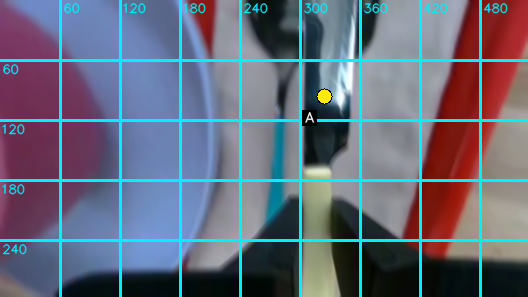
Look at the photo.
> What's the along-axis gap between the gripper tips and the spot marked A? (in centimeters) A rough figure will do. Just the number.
1
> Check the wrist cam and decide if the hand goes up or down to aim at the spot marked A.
up
